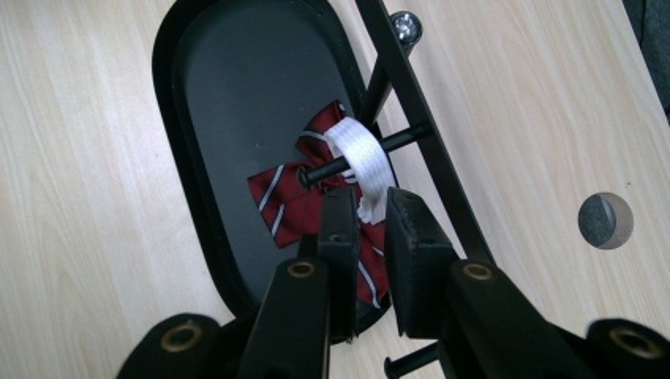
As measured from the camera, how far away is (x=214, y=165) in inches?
11.21

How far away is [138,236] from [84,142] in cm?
9.1

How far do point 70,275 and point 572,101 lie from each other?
1.478ft

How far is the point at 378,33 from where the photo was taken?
0.11 meters

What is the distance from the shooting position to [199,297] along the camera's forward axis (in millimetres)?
282

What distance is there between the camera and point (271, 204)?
0.920 ft

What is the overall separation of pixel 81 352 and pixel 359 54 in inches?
13.28

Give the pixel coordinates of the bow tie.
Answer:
(289, 202)

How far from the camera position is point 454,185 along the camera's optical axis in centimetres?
8.3

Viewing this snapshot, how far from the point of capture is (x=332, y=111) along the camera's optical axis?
0.24m

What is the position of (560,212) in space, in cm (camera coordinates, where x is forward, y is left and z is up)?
(29.3, -19.4, -2.0)

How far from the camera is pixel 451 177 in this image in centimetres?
9.8

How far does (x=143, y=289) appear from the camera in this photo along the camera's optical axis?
28.0 centimetres

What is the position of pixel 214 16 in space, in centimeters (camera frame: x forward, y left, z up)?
(28.9, 10.2, 14.6)

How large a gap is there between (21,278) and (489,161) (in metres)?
0.40
